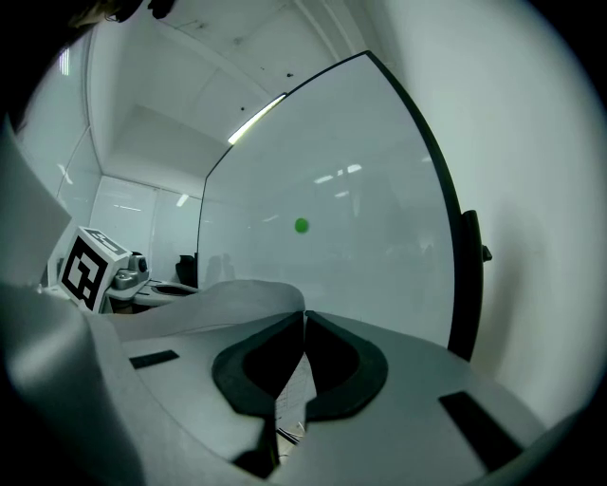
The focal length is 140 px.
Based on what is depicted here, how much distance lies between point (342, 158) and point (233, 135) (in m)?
2.346

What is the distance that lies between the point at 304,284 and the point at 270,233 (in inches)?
6.32

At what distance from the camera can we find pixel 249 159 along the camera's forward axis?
496 mm

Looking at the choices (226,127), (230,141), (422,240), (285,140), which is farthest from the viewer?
(226,127)

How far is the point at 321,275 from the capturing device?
0.265m

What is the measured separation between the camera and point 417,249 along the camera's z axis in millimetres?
175

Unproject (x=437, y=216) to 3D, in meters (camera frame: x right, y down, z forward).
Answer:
(0.190, -0.035, 0.160)

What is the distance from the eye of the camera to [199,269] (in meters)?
0.776

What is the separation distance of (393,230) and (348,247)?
0.255 ft

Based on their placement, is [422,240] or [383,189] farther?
[383,189]

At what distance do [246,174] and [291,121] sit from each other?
0.253 metres

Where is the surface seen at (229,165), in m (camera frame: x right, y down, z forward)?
(-0.388, -0.388, 0.634)

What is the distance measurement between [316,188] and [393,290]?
240mm

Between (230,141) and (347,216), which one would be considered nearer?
(347,216)

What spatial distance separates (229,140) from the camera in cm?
182.5

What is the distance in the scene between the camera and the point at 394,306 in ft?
0.606

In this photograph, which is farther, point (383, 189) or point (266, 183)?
point (266, 183)

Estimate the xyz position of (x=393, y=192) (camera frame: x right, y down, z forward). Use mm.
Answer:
(141, -79, 202)

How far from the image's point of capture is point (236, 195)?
1.713ft

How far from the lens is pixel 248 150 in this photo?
522mm

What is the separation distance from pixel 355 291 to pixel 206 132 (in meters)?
3.789

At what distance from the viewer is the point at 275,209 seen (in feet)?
1.200

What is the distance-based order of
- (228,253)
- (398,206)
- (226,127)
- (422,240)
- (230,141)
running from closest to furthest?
(422,240)
(398,206)
(228,253)
(230,141)
(226,127)
